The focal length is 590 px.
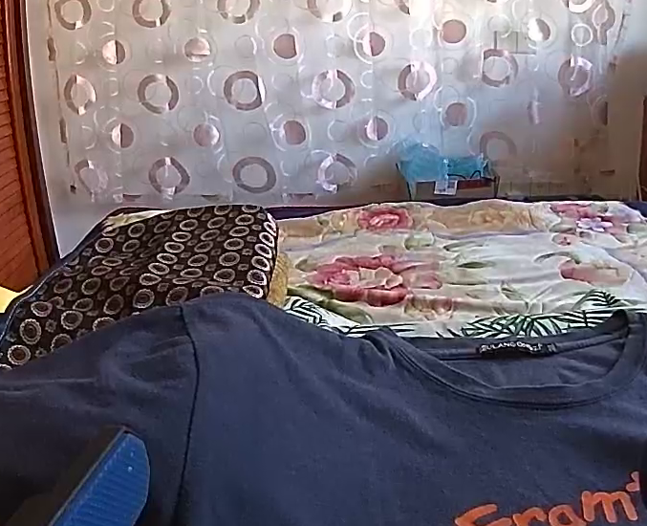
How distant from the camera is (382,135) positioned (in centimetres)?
207.6

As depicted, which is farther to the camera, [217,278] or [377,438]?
[217,278]

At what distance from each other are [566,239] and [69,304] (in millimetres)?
1178

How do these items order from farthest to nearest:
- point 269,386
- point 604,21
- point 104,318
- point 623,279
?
point 604,21, point 623,279, point 104,318, point 269,386

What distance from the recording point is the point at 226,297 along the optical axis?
347 mm

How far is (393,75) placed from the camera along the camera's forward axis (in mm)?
1996

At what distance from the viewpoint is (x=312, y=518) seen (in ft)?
0.838

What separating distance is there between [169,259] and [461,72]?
182.2 cm

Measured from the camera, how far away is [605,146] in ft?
6.720

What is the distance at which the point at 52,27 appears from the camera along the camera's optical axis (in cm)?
187.3

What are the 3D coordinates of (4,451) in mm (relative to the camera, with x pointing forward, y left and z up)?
(220, 141, -80)

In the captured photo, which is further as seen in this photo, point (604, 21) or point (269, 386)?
point (604, 21)

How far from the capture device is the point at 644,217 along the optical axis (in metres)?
1.406

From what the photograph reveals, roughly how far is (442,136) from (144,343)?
1917 mm

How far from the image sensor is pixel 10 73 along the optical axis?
1078 millimetres

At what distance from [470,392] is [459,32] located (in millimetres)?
1847

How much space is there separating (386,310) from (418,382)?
64.9cm

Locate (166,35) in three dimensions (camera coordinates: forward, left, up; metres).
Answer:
(1.915, 0.565, 0.789)

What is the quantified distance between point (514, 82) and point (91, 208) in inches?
64.55

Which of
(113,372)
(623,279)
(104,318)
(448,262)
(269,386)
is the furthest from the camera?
(448,262)

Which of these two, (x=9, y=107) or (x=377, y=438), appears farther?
(x=9, y=107)

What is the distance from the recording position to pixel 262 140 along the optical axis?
81.48 inches

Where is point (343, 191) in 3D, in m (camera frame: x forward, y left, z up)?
(2.147, -0.071, 0.260)
